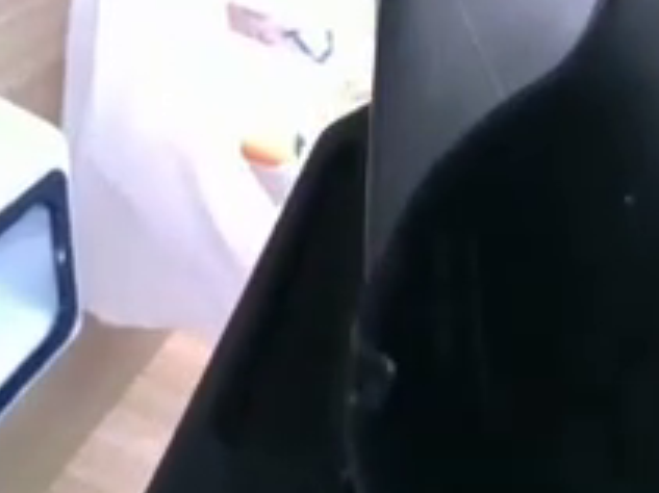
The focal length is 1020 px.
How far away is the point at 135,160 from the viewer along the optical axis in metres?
0.482

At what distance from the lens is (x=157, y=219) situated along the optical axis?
50.5cm

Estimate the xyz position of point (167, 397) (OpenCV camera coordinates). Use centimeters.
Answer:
(-11.9, 11.3, 79.8)

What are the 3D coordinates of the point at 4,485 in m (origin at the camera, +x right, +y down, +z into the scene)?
(-0.190, 0.141, 0.645)

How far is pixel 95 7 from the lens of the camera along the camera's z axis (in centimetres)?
47.4

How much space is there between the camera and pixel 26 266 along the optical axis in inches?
16.38

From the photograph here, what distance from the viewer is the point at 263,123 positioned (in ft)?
1.704

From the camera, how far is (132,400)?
2.602 ft

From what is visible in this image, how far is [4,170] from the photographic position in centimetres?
39.3

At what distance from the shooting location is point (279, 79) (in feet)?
1.719

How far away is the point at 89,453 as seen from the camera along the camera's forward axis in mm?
746
